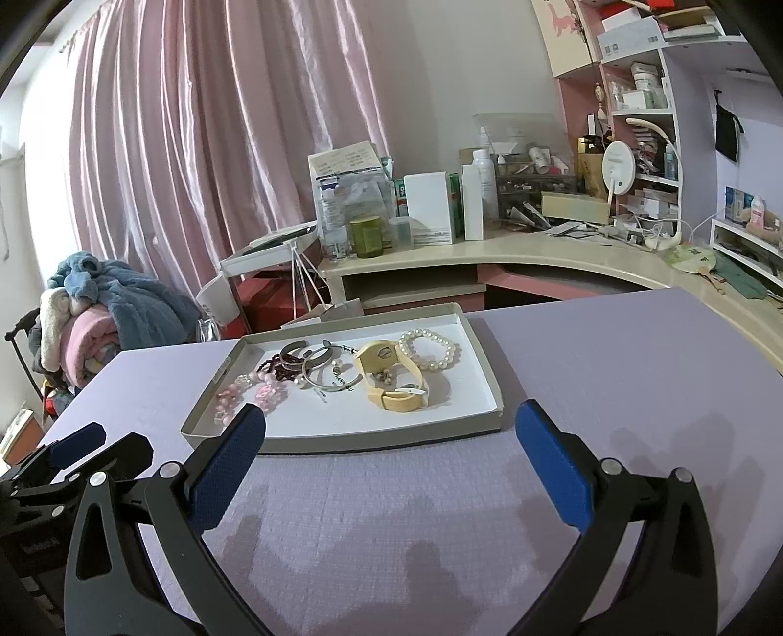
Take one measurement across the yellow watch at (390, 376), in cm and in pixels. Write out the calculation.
True span ≈ 5.5 cm
Opposite edges: (365, 385), (419, 367)
Span in pixels = √((419 - 365)² + (385 - 367)²) = 57 px
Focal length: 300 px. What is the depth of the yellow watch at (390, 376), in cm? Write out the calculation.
Depth = focal length · true span / span in pixels = 300 · 5.5 / 57 = 28.9 cm
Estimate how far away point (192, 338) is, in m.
1.059
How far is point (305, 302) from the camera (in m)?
0.707
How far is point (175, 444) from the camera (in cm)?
24.7
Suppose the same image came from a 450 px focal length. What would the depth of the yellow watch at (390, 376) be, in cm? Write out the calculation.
Depth = focal length · true span / span in pixels = 450 · 5.5 / 57 = 43.4 cm
